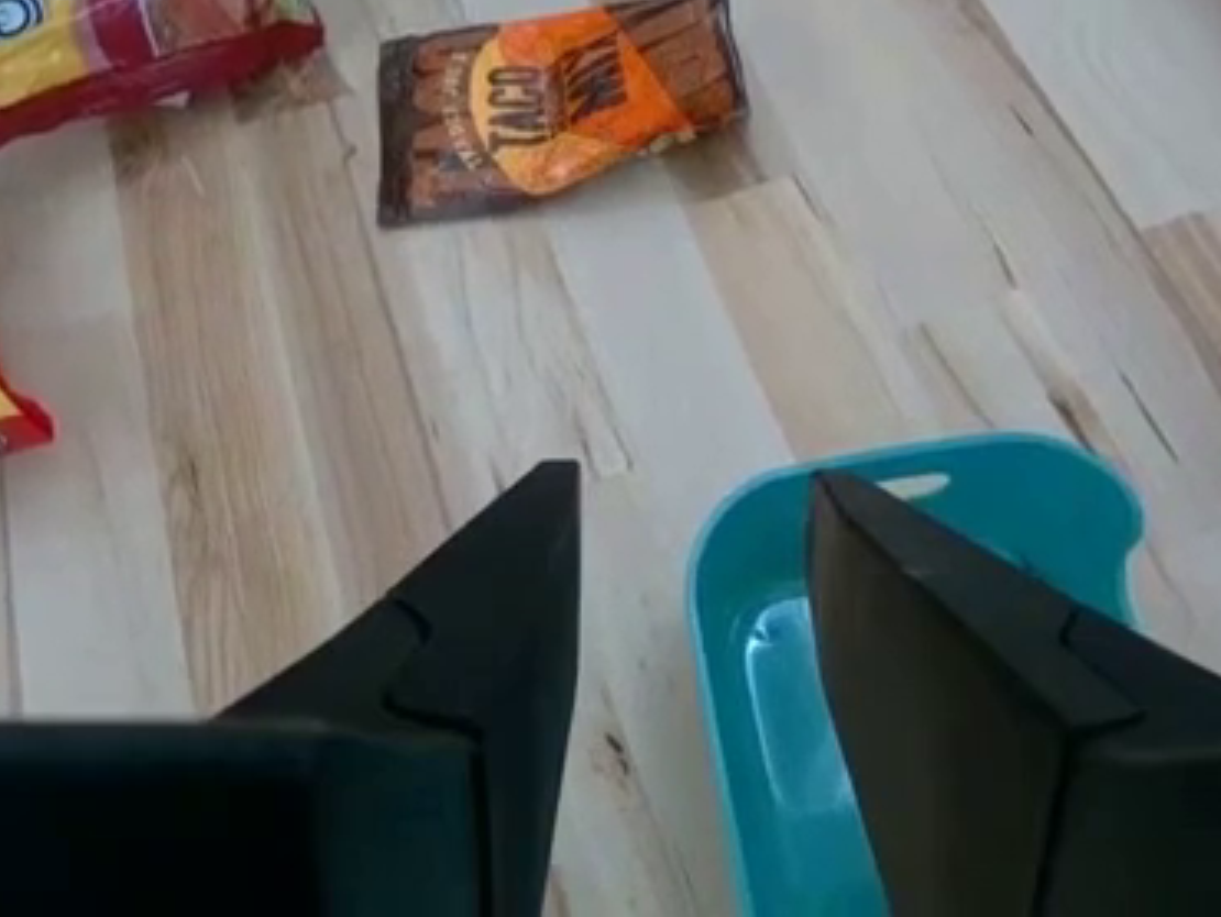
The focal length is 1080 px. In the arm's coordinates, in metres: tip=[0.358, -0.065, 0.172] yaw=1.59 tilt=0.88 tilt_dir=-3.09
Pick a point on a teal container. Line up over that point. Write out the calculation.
Teal container: at (1018, 489)
Going straight down, the gripper lands at: (667, 762)
Gap right in the image ≈ 0.084 m
Gap up in the image ≈ 0.055 m
Image right, in the arm's axes = (cos(yaw), sin(yaw)) = (cos(1.59), sin(1.59)) = (-0.019, 1.000)
Image up, in the arm's axes = (-sin(yaw), cos(yaw)) = (-1.000, -0.019)
Move = gap right · image right + gap up · image up = 0.084 · (-0.019, 1.000) + 0.055 · (-1.000, -0.019) = (-0.057, 0.083) m
New position = tip + move = (0.358, -0.065) + (-0.057, 0.083) = (0.301, 0.018) m
Length of the move = √((-0.057)² + 0.083²) = 0.101 m
Already lined up (within 0.02 m)? 0.101 ≥ 0.02, so no
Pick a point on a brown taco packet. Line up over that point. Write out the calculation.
Brown taco packet: at (526, 103)
Going straight down, the gripper lands at: (667, 762)
Gap right in the image ≈ -0.043 m
Gap up in the image ≈ 0.206 m
Image right, in the arm's axes = (cos(yaw), sin(yaw)) = (cos(1.59), sin(1.59)) = (-0.019, 1.000)
Image up, in the arm's axes = (-sin(yaw), cos(yaw)) = (-1.000, -0.019)
Move = gap right · image right + gap up · image up = -0.043 · (-0.019, 1.000) + 0.206 · (-1.000, -0.019) = (-0.205, -0.047) m
New position = tip + move = (0.358, -0.065) + (-0.205, -0.047) = (0.153, -0.112) m
Length of the move = √((-0.205)² + (-0.047)²) = 0.210 m
Already lined up (within 0.02 m)? 0.210 ≥ 0.02, so no
